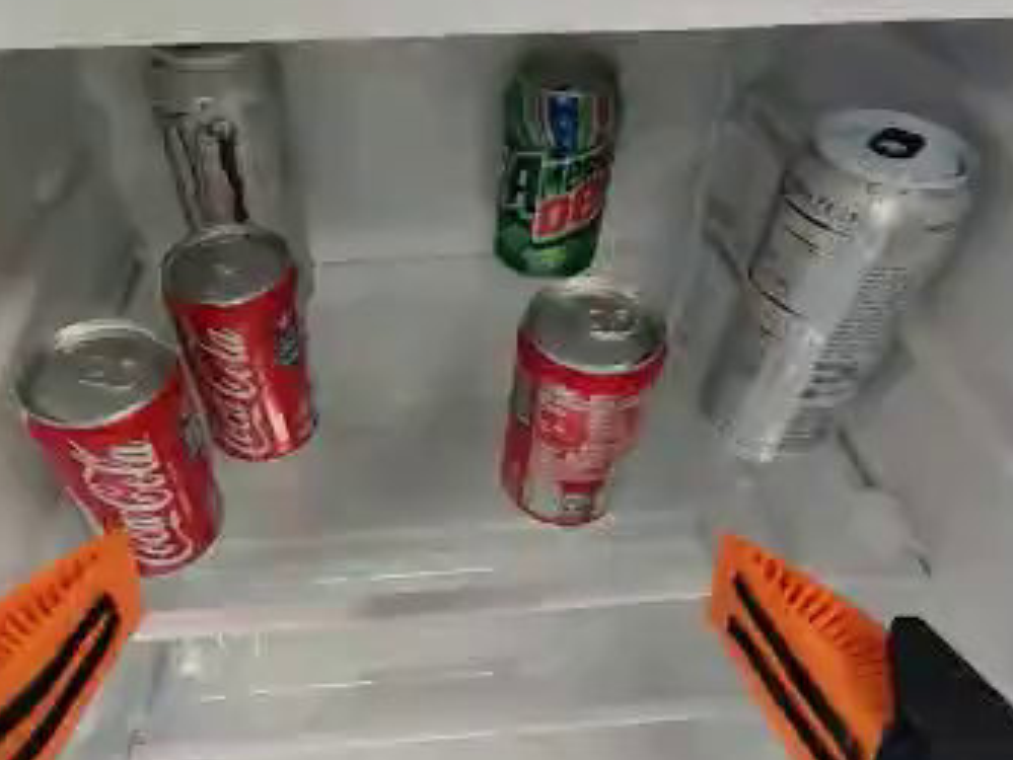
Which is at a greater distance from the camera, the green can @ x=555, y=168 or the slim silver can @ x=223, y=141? The green can
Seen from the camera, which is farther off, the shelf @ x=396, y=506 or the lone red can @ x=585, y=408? The shelf
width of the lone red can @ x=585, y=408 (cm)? 5.2 cm
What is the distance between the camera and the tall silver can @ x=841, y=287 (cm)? 27.9 cm
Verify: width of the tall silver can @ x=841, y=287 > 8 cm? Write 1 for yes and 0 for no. 0
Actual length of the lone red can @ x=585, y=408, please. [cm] 10.9 cm
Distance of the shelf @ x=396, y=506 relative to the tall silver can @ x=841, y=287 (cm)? 36.2 cm
